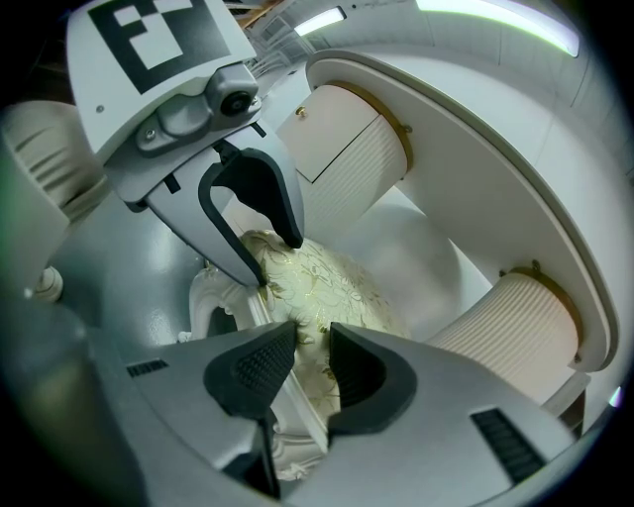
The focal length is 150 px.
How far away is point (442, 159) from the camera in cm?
24.4

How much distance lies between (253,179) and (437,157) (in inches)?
15.24

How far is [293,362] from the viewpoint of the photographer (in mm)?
104

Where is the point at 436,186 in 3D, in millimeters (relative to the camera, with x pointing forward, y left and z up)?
(351, -355, 185)

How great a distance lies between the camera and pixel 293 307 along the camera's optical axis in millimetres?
112

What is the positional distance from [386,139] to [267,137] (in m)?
0.317

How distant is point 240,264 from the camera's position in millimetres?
99

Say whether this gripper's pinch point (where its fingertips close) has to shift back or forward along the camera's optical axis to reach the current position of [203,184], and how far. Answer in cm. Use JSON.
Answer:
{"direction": "back", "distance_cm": 3.1}

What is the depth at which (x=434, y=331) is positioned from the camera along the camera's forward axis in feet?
1.615

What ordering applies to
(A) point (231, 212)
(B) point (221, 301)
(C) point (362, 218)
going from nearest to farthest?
1. (B) point (221, 301)
2. (A) point (231, 212)
3. (C) point (362, 218)

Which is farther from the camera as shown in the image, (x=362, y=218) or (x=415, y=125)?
(x=362, y=218)

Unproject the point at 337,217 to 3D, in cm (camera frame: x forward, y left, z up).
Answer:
(39.5, -5.8, 8.7)

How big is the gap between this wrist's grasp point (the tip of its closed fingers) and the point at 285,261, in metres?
0.054

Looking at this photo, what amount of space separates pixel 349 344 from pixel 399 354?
0.109 feet

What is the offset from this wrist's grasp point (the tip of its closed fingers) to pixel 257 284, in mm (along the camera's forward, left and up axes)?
(6, 40, 25)

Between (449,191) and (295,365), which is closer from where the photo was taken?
(295,365)

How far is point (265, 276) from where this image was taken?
121 mm

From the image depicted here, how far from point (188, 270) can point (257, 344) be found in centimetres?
56.7

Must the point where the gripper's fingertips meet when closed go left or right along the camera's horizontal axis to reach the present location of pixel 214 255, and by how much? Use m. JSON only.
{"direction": "left", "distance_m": 0.058}

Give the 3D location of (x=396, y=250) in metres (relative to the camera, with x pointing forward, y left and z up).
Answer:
(0.643, -0.375, -0.002)

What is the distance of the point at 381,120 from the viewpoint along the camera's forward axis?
0.840 ft

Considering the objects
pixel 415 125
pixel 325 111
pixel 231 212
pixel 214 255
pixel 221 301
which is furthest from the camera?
pixel 231 212

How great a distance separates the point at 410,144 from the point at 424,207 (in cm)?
34.3

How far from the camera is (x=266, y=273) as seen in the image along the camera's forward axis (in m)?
0.122

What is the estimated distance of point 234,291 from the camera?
0.380ft

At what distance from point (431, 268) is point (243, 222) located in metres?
0.739

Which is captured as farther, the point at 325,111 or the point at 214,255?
the point at 325,111
